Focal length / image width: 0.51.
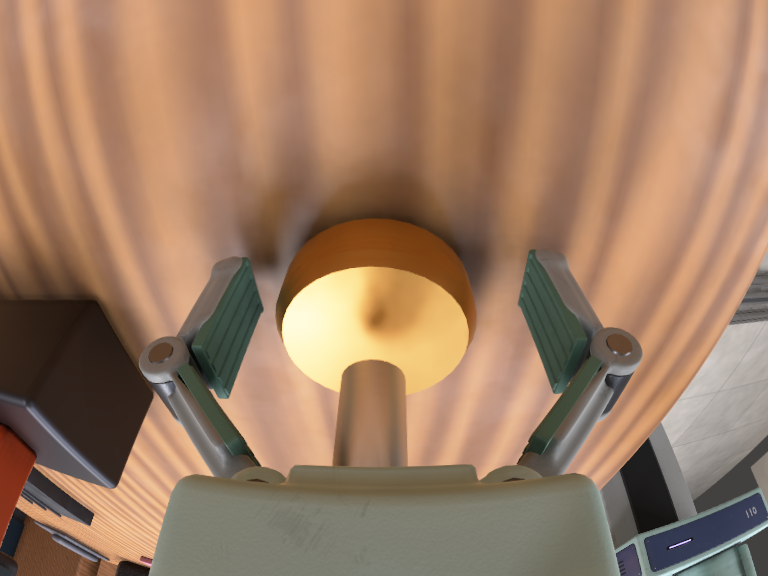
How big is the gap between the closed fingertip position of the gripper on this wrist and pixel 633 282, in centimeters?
11.1

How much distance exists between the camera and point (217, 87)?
0.343 ft

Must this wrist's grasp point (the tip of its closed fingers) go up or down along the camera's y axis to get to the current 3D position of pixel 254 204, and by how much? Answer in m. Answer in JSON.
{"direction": "up", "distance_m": 0.027}

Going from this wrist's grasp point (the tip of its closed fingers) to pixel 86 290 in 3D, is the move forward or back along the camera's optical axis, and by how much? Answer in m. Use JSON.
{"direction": "forward", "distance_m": 0.021}

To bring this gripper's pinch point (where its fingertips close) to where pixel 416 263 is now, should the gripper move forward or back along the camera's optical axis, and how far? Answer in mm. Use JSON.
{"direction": "back", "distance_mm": 22}

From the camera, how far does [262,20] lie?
0.303 feet

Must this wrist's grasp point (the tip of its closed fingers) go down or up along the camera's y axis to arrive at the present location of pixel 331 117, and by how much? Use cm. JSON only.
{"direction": "up", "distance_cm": 5.0}

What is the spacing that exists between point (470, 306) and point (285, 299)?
6.1 cm

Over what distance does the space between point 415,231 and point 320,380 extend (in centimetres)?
6.7

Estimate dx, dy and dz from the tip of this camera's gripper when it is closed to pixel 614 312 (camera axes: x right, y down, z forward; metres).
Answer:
(0.107, 0.015, 0.025)

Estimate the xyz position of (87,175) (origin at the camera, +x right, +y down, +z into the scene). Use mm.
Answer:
(-119, -45, 120)

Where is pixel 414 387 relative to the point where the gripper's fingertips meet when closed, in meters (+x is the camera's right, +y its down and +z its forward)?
(0.010, 0.042, 0.010)

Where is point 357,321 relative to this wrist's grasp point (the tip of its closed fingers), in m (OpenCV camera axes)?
(-0.010, 0.014, -0.011)

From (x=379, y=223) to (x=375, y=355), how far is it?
0.151ft

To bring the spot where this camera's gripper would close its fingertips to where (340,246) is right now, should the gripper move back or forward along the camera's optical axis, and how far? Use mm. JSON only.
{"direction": "back", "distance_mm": 20}

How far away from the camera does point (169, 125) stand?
111 mm

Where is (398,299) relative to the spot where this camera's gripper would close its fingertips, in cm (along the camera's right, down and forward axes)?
(0.3, 0.7, -1.7)

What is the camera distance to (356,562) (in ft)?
0.14

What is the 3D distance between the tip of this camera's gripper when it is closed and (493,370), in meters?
0.08

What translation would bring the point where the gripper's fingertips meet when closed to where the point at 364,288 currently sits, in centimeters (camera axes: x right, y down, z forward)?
(-0.8, 0.3, -1.9)
